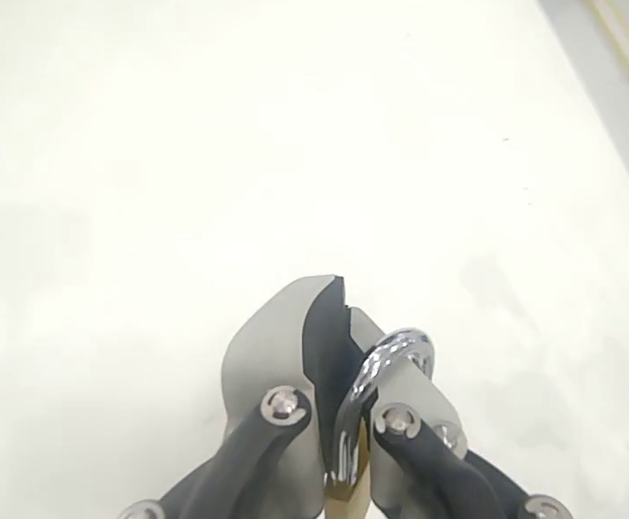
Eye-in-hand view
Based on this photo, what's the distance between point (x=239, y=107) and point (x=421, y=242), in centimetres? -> Estimated: 15cm.
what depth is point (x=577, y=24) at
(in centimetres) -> Maybe 234cm.
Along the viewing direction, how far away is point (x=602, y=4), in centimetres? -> Looks like 256cm.
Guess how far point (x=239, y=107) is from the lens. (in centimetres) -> Looks like 28cm.
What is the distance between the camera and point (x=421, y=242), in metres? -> It's about 0.31m away.
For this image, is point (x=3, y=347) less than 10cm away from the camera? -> no
